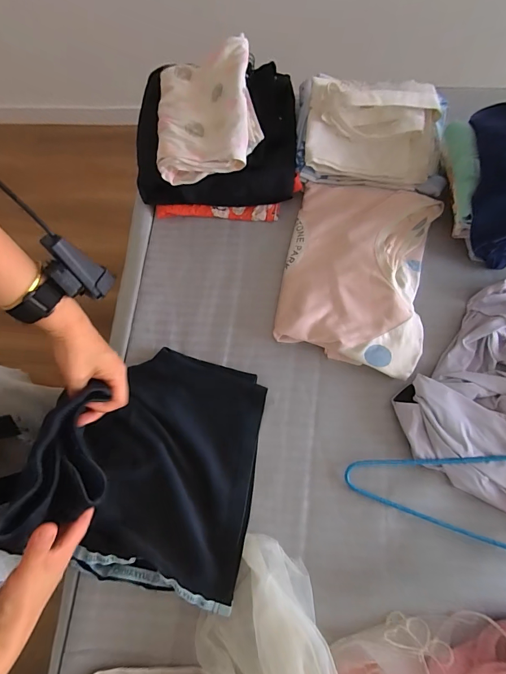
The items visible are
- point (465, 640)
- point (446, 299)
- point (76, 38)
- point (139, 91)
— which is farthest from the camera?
point (139, 91)

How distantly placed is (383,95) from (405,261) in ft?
0.838

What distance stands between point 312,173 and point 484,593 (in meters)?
0.621

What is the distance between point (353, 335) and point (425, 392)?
12.2cm

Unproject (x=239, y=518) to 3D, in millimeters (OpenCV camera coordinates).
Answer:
(-18, 234, 456)

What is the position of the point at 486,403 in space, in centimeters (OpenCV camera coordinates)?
(32.2, 9.2, 48.8)

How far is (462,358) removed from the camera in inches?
20.23

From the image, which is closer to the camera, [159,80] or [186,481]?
[186,481]

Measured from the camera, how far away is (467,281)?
55.7cm

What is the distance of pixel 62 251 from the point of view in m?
0.339

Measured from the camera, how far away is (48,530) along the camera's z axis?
0.316 m

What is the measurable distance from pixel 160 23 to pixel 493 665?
101.8 cm

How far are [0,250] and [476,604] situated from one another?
62.4cm

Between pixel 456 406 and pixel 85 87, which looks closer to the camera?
pixel 456 406

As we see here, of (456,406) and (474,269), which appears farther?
(474,269)

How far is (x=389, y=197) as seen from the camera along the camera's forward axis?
1.886 feet

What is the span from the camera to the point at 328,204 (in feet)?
1.930

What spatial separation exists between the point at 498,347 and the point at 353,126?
0.414m

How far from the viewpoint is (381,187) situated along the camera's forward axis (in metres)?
0.580

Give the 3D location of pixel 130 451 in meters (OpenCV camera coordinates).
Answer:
(-0.170, 0.159, 0.490)

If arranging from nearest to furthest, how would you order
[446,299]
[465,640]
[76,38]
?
[465,640] → [446,299] → [76,38]

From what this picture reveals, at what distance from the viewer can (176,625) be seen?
1.425 feet

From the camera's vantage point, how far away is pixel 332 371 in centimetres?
52.7
